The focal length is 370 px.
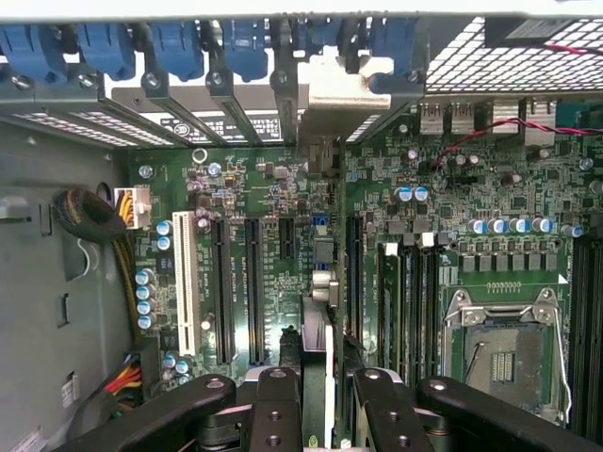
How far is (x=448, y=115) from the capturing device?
0.211 meters

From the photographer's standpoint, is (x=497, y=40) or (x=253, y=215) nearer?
(x=497, y=40)

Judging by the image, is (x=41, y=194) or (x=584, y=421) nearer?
(x=41, y=194)

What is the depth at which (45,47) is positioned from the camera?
10.2cm

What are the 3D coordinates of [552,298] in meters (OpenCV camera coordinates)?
(0.160, 0.044, 0.233)

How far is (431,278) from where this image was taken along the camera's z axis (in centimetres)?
22.9

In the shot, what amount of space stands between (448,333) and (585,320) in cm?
8.9

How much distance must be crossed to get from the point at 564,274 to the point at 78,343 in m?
0.283

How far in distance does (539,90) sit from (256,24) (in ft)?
0.520

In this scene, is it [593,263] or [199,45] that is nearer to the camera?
[199,45]

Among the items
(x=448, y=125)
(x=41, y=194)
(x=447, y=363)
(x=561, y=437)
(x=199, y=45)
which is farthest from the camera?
(x=447, y=363)

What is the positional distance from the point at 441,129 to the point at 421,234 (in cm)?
6.0

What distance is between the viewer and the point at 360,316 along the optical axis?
0.753ft

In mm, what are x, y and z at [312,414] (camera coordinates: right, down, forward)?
(4, 62, 123)

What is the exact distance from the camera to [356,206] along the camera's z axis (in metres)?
0.228

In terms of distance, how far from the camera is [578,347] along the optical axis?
9.20 inches

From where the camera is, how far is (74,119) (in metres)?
0.137

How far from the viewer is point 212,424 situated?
0.092 metres

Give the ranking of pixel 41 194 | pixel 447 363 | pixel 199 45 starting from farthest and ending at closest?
pixel 447 363, pixel 41 194, pixel 199 45

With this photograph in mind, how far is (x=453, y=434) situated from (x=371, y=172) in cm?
15.9

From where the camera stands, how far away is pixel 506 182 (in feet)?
0.730

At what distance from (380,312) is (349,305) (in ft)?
0.067

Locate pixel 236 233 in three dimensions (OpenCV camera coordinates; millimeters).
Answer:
(-39, 2, 227)
